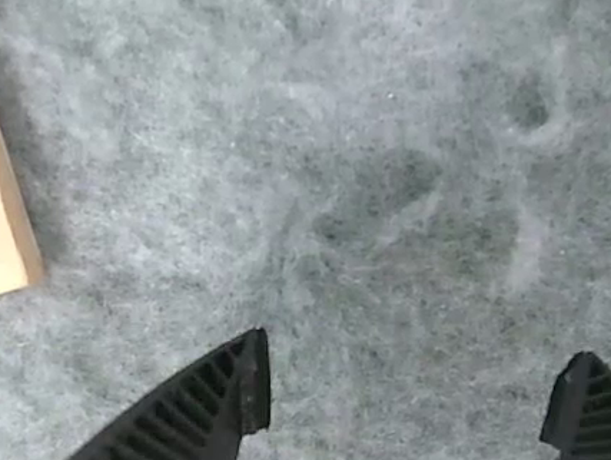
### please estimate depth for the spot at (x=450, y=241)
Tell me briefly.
About 0.143m from the camera.

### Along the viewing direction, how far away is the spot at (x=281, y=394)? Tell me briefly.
About 0.145m from the camera.

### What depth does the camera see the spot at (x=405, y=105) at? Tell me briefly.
Depth: 0.139m.

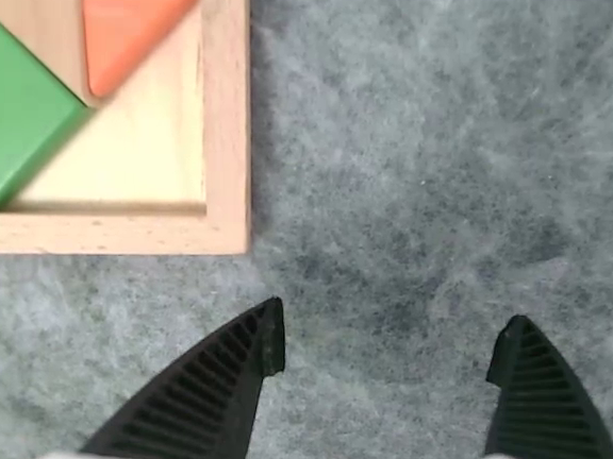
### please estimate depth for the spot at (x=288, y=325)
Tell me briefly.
About 0.135m from the camera.

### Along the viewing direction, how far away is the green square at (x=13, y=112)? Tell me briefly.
About 0.111m from the camera.

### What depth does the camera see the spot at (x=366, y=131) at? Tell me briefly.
Depth: 0.126m.

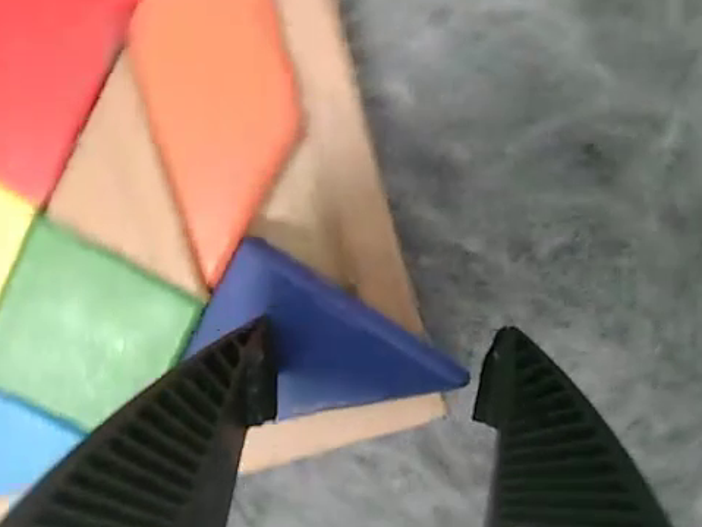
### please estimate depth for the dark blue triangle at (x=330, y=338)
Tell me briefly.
About 0.132m from the camera.

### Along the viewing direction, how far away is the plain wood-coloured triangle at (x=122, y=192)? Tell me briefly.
About 0.131m from the camera.

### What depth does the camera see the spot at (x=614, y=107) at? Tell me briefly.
Depth: 0.127m.

